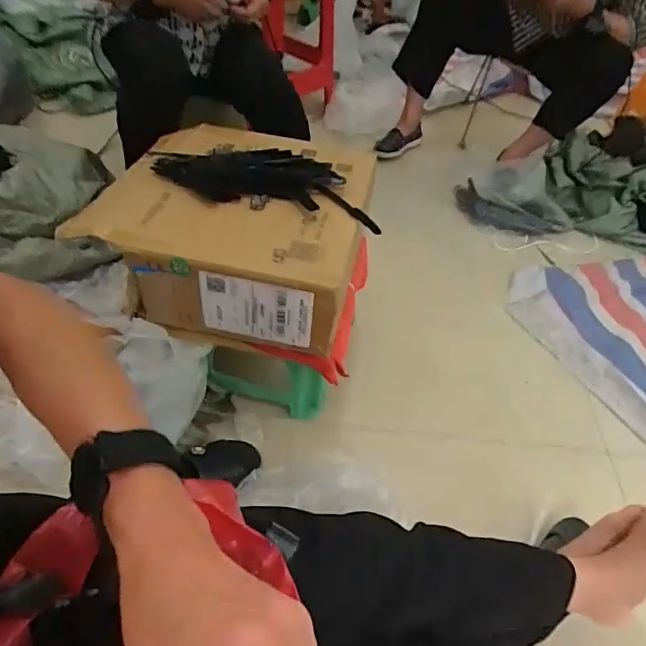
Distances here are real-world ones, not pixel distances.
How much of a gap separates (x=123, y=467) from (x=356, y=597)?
0.293 metres

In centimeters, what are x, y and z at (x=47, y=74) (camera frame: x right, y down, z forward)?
(-89.1, -80.4, 158.7)

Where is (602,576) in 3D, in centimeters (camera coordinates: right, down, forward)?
(35.0, 31.7, 61.4)

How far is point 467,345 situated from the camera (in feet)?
3.707

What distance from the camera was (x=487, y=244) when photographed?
1.254m

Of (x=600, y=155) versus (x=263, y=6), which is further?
(x=600, y=155)

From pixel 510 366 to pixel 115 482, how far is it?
1.004 m

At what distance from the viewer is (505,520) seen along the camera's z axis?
836mm

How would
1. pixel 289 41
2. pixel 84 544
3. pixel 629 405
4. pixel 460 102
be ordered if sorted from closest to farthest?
1. pixel 84 544
2. pixel 629 405
3. pixel 289 41
4. pixel 460 102

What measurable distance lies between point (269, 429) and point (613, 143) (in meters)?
1.517

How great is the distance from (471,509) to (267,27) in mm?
1148

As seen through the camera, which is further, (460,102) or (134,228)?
(460,102)

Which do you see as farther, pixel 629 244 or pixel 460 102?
pixel 460 102

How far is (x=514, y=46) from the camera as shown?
143.9 cm

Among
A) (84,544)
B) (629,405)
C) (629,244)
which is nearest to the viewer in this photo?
(84,544)

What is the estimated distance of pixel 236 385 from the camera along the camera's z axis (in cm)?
88.9

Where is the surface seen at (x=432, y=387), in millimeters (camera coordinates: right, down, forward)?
(254, 150, 1138)

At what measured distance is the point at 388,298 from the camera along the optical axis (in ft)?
3.748

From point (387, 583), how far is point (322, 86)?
163.1 centimetres

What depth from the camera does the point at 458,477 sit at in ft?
2.865

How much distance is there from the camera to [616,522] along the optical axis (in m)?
0.676

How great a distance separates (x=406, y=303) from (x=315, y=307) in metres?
0.551

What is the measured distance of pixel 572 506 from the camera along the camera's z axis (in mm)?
842
